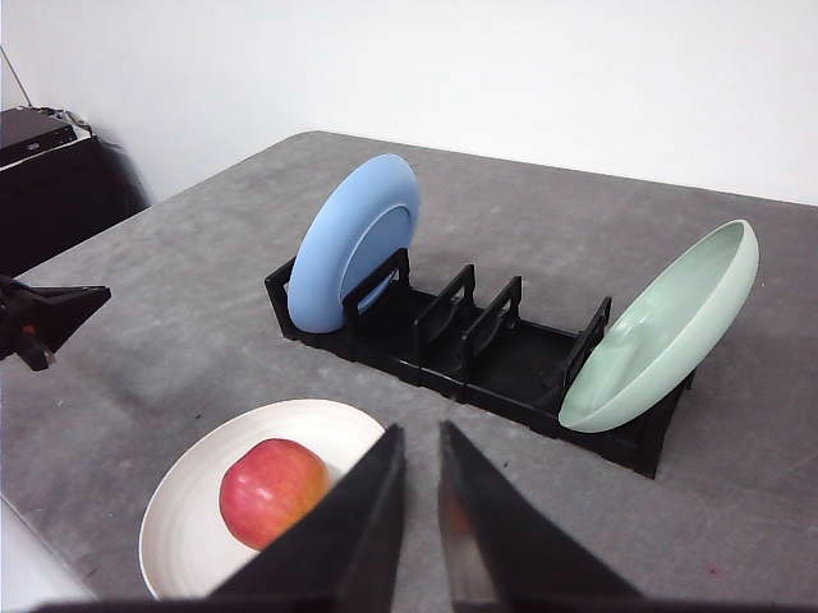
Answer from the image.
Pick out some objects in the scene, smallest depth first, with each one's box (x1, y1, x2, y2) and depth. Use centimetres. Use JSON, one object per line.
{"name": "red apple", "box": [219, 438, 330, 550], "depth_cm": 40.4}
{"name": "white plate", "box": [139, 400, 383, 598], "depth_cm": 43.2}
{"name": "light green plate", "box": [559, 220, 759, 433], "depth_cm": 46.6}
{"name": "blue plate", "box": [288, 155, 419, 333], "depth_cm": 52.2}
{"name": "black dish rack", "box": [265, 249, 695, 478], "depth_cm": 56.4}
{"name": "black box", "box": [0, 107, 77, 166], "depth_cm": 161.2}

